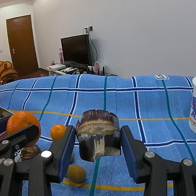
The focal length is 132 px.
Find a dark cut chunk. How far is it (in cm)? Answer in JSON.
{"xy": [98, 136], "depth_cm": 10.1}
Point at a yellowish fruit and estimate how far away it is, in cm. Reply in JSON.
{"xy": [76, 173], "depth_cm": 14.8}
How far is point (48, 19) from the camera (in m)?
2.643
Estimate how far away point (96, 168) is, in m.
0.174
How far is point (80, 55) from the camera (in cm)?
186.1
